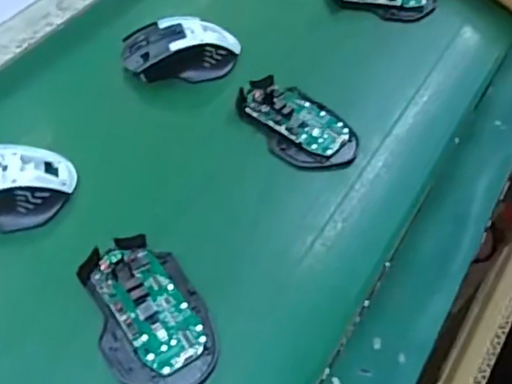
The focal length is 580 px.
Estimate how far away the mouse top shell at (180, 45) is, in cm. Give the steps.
Edge pixels: (122, 48), (241, 50)
True size ≈ 11.6 cm
Apparent size = sqrt((241 - 122)^2 + (50 - 48)^2) = 119 px
Distance = focal length * true size / apparent size = 580 * 11.6 / 119 = 56.5 cm
